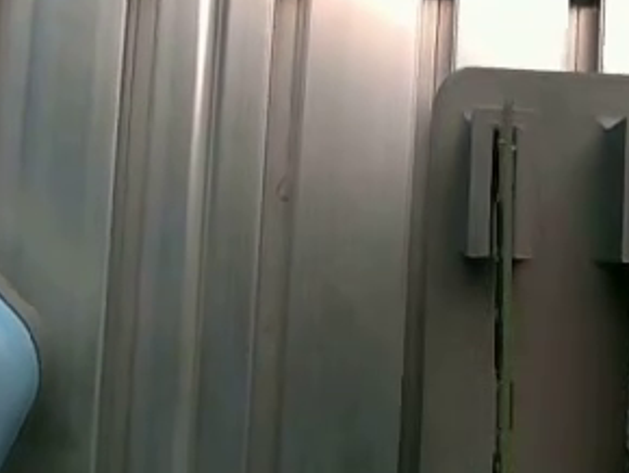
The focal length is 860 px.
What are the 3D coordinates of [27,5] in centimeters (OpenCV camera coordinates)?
(-7.6, -6.2, 24.3)

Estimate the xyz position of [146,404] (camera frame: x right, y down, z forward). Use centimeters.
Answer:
(-4.3, 4.4, 23.7)

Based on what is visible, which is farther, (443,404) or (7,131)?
(7,131)

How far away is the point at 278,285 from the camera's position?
0.233m

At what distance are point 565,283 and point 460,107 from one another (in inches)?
2.10

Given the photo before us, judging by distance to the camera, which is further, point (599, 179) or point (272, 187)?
point (272, 187)

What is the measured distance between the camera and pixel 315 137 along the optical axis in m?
0.232

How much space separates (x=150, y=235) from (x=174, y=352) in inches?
1.25

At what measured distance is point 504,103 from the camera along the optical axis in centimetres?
21.9

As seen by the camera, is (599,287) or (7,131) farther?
(7,131)

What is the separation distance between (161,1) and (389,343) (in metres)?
0.111

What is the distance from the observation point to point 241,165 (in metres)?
0.235

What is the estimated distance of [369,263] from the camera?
0.751 feet

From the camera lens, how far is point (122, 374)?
239mm

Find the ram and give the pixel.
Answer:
[504,330]

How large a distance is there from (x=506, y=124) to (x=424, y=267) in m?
0.048

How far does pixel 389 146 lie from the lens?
9.01 inches

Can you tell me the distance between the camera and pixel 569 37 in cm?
22.5
